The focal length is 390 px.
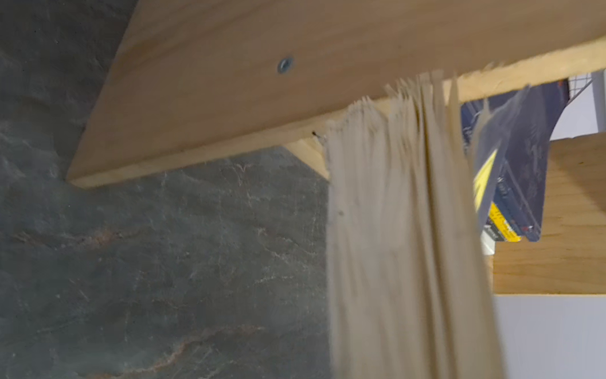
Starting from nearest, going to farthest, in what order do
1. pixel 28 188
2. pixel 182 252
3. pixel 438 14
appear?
1. pixel 438 14
2. pixel 28 188
3. pixel 182 252

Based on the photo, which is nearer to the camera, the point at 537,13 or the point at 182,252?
the point at 537,13

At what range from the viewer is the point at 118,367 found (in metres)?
0.346

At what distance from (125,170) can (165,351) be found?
0.165 metres

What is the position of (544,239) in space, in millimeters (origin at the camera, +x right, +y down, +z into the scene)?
(299, 58, 422)

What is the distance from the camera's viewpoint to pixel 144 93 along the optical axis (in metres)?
0.314

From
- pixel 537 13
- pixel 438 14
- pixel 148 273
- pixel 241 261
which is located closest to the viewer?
pixel 537 13

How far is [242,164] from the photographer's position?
0.463m

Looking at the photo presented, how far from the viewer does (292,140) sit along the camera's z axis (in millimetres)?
209

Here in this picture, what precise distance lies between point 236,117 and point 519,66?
0.149 meters

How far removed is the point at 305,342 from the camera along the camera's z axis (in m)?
0.499

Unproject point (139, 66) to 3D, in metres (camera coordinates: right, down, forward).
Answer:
(-0.117, -0.086, 0.342)

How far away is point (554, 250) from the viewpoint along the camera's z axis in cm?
41.0

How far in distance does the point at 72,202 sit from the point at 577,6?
0.347 metres

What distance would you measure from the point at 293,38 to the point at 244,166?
0.837ft

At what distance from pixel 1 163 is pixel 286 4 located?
0.708 feet

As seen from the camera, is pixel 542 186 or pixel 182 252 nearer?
pixel 542 186

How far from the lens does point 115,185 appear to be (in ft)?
1.195

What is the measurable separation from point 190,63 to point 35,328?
198 millimetres

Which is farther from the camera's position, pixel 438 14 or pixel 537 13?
pixel 438 14

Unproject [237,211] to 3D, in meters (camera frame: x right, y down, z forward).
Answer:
(-0.064, 0.023, 0.450)

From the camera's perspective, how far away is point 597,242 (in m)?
0.379

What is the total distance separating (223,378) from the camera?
410 mm
